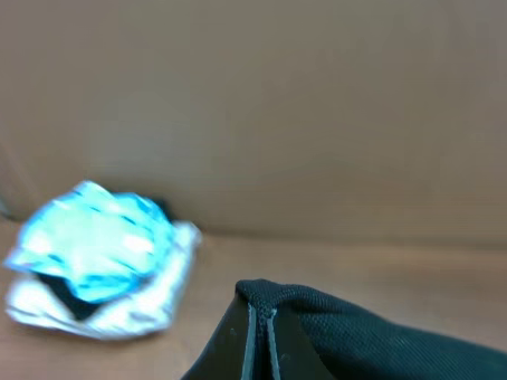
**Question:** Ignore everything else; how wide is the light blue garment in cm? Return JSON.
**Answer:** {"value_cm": 23.3}

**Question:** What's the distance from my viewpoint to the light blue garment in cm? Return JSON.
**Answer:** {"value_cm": 59.7}

